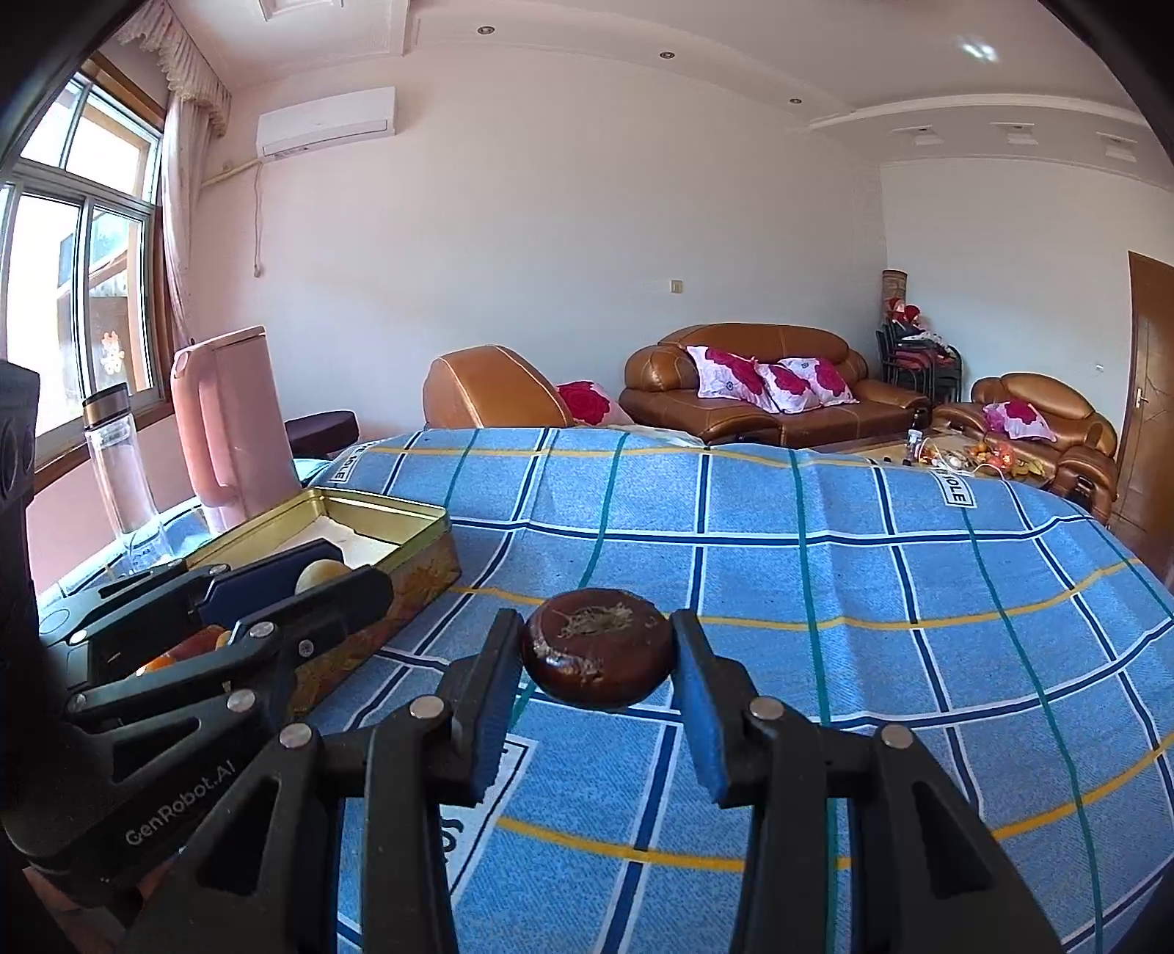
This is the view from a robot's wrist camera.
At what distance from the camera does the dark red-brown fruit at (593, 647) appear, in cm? 9.9 cm
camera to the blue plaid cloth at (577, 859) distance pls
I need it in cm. 13.3 cm
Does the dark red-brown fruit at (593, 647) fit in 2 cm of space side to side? no
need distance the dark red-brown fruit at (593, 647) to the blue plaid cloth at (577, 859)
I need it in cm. 10.9 cm
